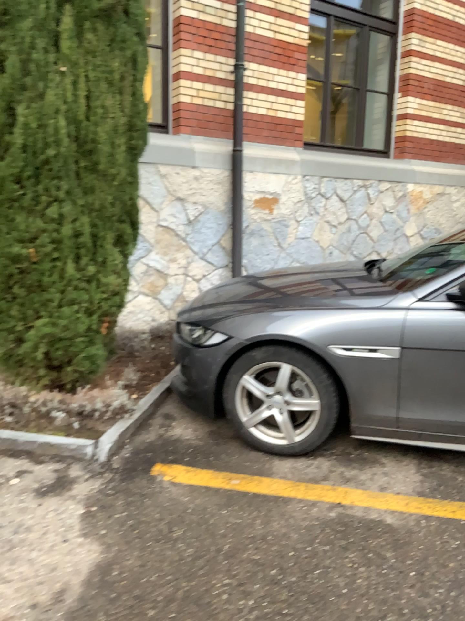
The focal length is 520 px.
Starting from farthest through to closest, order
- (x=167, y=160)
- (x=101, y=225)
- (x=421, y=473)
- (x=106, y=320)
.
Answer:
(x=167, y=160)
(x=106, y=320)
(x=101, y=225)
(x=421, y=473)

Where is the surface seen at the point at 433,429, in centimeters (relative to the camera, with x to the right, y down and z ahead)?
(102, 63, 262)

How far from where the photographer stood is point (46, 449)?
9.18ft

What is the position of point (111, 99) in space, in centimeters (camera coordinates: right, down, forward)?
(-69, -117, 298)

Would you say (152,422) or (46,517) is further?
(152,422)

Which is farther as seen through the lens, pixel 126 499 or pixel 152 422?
pixel 152 422

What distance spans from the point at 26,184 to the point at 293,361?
1744 millimetres

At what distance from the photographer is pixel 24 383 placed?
3.15 meters

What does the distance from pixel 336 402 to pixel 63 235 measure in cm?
179

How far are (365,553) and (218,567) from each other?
60 centimetres

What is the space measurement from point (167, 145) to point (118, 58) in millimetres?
1981

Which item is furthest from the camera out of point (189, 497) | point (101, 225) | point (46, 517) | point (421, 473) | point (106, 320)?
point (106, 320)

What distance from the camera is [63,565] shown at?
200cm

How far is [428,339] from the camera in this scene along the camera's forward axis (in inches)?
99.6

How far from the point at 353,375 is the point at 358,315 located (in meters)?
0.32

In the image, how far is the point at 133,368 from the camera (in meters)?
3.70

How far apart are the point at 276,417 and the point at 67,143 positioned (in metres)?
1.90

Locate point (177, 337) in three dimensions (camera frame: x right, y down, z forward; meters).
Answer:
(-0.32, 0.20, 3.06)

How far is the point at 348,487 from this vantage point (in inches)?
101

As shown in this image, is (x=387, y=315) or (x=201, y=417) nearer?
(x=387, y=315)

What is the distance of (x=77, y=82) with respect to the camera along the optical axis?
9.44 feet

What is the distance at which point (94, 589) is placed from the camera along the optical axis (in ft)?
6.16

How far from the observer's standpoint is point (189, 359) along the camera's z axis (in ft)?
9.82
